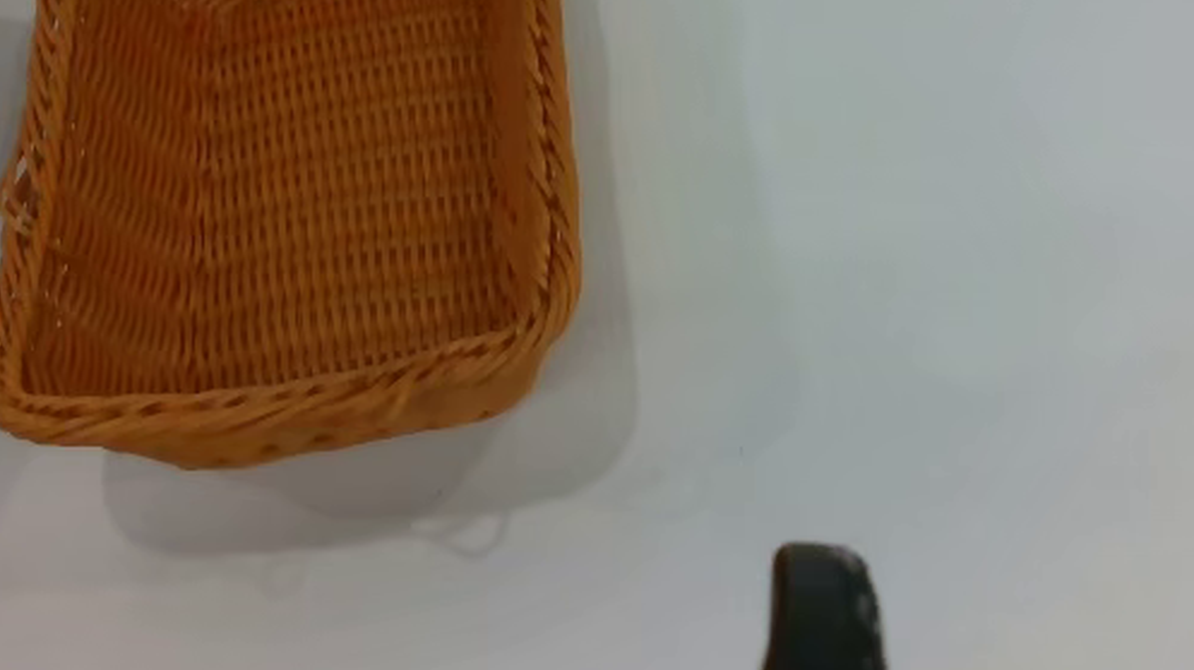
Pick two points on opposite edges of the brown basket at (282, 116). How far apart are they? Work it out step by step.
Physical span: about 19.7 cm
Edge pixels: (23, 124), (568, 100)
Span in pixels = sqrt((568 - 23)^2 + (124 - 100)^2) = 546 px
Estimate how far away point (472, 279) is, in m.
0.557
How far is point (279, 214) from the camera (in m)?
0.584
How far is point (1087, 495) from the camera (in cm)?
48.6
